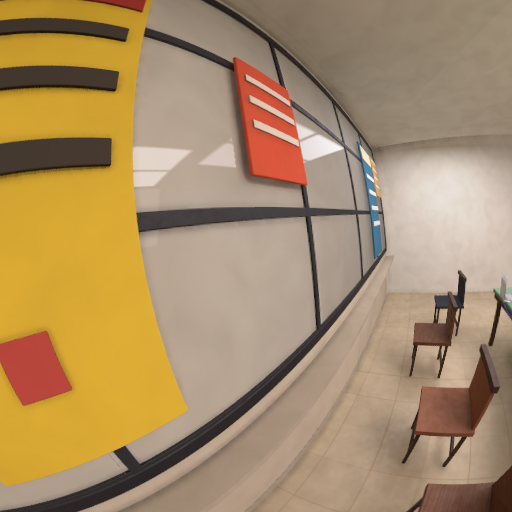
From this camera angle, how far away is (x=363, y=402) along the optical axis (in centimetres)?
159.4

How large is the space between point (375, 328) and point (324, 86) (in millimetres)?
3383

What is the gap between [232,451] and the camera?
0.615 metres

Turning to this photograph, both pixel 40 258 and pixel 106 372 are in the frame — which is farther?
pixel 106 372

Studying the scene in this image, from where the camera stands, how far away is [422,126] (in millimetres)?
2540

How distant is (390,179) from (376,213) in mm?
1705

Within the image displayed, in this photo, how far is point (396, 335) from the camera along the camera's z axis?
8.446ft

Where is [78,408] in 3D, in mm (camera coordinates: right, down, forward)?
(-391, 336, 284)

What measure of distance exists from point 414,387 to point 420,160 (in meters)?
4.136

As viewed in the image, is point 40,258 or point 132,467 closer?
point 40,258

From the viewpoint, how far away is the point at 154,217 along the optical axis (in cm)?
52.0

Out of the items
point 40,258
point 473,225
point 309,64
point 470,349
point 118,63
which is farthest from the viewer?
point 473,225

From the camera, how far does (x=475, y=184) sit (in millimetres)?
2603

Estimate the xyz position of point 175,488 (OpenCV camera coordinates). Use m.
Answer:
(-0.283, 0.817, 0.416)

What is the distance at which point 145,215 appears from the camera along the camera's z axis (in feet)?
1.641

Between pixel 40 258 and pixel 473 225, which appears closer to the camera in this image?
pixel 40 258

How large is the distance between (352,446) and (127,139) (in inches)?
86.27

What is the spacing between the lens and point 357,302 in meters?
1.973

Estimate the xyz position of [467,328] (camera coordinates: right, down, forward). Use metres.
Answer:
(3.097, 1.062, 2.010)

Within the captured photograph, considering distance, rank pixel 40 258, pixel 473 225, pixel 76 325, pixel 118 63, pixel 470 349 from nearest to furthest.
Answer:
pixel 40 258 → pixel 76 325 → pixel 118 63 → pixel 470 349 → pixel 473 225

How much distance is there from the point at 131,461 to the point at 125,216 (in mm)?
695

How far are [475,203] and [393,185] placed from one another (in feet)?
6.229

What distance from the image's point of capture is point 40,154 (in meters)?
0.249
